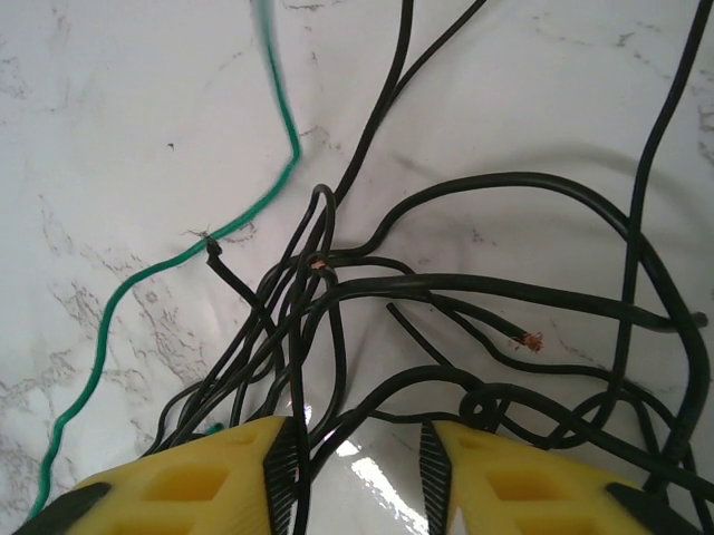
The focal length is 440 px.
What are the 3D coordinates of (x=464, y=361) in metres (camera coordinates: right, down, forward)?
(0.025, 0.021, 0.103)

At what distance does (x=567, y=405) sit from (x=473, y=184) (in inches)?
2.07

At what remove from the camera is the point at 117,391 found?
15.7cm

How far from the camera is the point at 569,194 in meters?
0.095

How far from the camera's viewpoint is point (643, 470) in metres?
0.086

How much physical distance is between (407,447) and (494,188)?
0.215 feet

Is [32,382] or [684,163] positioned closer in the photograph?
[684,163]

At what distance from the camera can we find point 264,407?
0.123 metres

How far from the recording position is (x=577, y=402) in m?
0.092

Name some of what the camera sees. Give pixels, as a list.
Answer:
- green cable (165, 264)

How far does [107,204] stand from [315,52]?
0.328 ft

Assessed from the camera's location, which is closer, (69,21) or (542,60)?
(542,60)

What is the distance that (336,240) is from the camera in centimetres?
12.1

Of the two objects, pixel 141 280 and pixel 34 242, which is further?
pixel 34 242

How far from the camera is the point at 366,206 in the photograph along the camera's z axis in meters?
0.118

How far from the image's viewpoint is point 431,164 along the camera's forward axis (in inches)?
4.35

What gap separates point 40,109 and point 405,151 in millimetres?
179

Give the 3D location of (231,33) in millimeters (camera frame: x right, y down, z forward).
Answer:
(-42, -79, 145)
